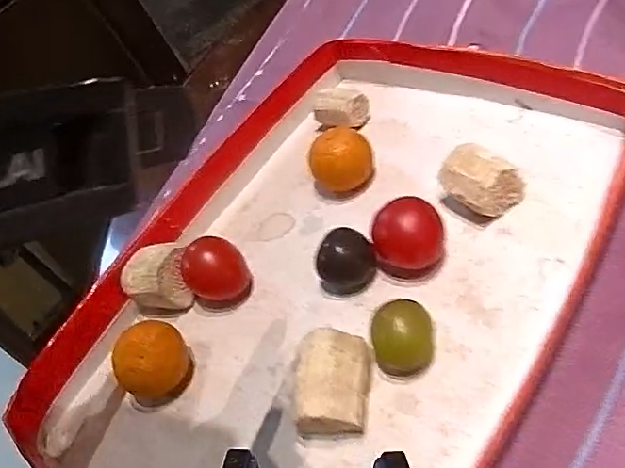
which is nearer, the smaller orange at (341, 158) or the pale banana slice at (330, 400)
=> pale banana slice
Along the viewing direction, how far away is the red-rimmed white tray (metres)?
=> 0.232
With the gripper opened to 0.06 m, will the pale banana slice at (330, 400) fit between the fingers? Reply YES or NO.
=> YES.
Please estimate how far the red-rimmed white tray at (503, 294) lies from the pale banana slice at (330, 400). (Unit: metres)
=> 0.087
